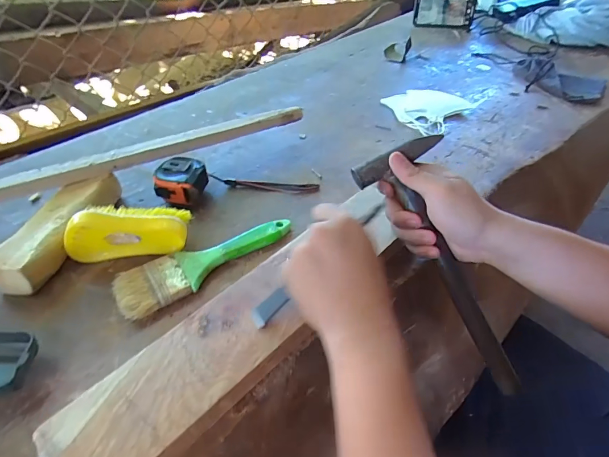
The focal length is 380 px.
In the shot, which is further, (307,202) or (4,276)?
(307,202)

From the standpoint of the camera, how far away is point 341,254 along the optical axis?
0.303 meters

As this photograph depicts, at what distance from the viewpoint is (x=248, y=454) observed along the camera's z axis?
29.0 centimetres

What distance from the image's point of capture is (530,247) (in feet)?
1.113

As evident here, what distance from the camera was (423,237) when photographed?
0.372 m

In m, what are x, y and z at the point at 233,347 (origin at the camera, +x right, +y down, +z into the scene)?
(-0.059, 0.098, 0.312)

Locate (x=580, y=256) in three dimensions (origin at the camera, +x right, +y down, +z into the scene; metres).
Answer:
(0.244, 0.024, 0.333)

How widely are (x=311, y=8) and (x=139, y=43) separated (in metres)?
0.916

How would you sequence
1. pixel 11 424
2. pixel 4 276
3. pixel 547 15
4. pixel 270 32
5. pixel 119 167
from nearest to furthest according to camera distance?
pixel 11 424, pixel 4 276, pixel 119 167, pixel 547 15, pixel 270 32

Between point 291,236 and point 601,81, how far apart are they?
0.685 m

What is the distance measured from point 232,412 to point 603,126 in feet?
2.426

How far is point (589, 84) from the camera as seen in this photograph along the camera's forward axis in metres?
0.699

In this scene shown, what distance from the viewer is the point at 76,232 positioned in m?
0.384

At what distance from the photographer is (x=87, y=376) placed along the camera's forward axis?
324 millimetres

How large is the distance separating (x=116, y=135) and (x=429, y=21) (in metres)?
0.850

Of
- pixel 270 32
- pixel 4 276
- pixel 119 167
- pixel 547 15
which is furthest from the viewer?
pixel 270 32

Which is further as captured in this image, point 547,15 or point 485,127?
point 547,15

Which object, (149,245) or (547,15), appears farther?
(547,15)

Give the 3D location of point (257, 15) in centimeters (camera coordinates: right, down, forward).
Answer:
(-20.8, -94.3, 167.5)

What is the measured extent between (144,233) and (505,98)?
2.135 ft

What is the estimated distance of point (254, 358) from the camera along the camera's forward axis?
30.5 centimetres

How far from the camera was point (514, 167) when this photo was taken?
0.533 m

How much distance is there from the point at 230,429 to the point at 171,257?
0.615ft
